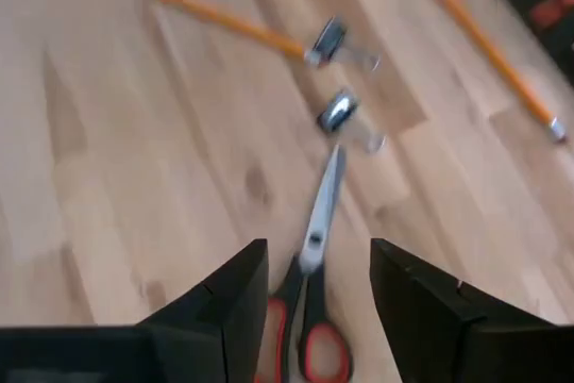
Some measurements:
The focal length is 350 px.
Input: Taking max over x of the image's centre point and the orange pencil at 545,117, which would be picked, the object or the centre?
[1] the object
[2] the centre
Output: [1]
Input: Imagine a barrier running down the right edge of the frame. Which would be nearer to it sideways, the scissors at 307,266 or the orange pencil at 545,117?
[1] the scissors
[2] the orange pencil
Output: [2]
